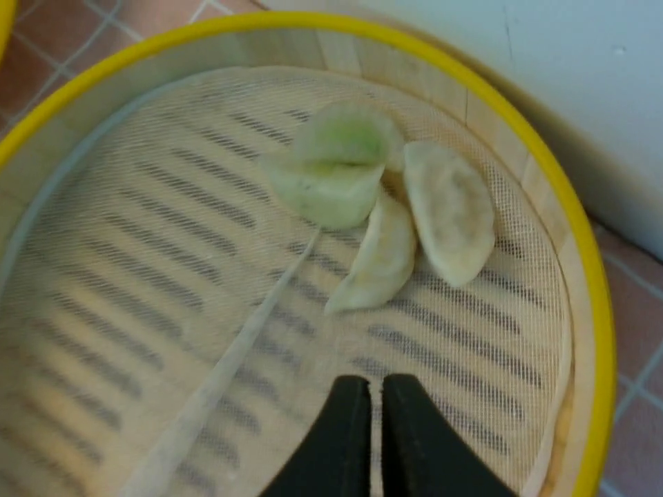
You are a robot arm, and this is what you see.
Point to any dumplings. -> (381, 262)
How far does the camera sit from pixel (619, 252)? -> About 10.8 in from the camera.
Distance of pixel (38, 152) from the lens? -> Roughly 10.5 in.
